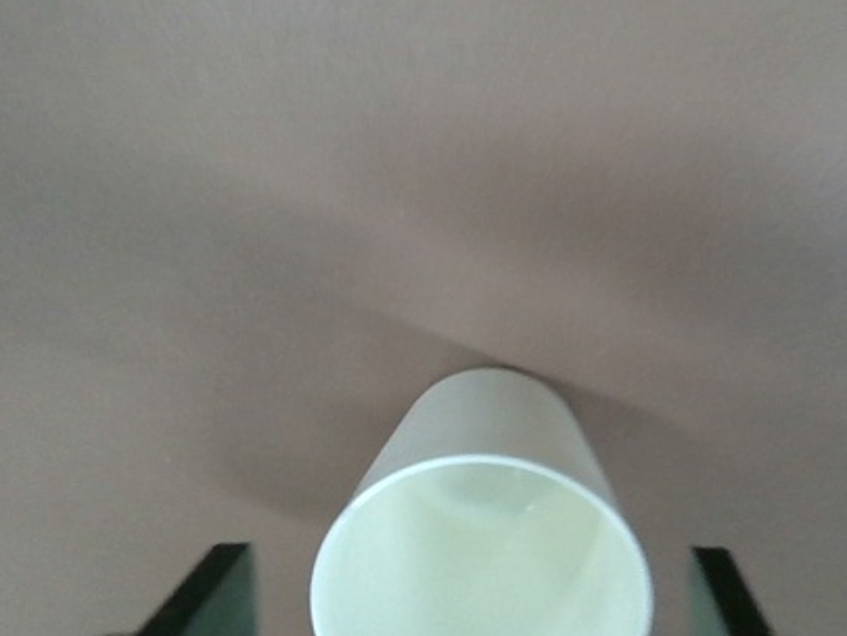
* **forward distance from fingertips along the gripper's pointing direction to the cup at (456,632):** 4.3 centimetres.
